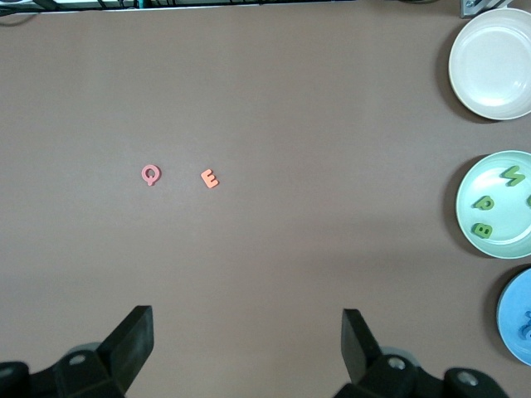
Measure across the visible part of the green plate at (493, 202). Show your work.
Real span ≈ 18.8 cm
Edge pixels: (493, 154), (493, 256)
Span in the image = 256 - 154 = 102 px
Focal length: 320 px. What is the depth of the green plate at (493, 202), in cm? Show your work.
Depth = focal length · real span / span in the image = 320 · 18.8 / 102 = 59.0 cm
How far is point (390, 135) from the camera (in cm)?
60.2
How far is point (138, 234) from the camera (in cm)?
60.4
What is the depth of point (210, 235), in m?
0.604
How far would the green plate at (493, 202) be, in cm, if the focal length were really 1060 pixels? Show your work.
Depth = focal length · real span / span in the image = 1060 · 18.8 / 102 = 195.4 cm
